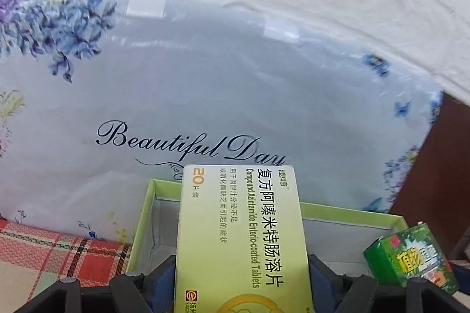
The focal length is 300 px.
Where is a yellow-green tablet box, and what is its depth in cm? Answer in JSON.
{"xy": [241, 258], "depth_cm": 13.3}
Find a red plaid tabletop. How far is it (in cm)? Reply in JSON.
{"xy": [8, 261], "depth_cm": 23.9}
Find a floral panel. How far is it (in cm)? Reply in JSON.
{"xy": [187, 98], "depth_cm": 23.2}
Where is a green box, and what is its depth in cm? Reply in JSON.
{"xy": [411, 261], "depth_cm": 16.9}
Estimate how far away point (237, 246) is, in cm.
13.6
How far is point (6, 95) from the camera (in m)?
0.198
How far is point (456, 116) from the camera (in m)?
0.266
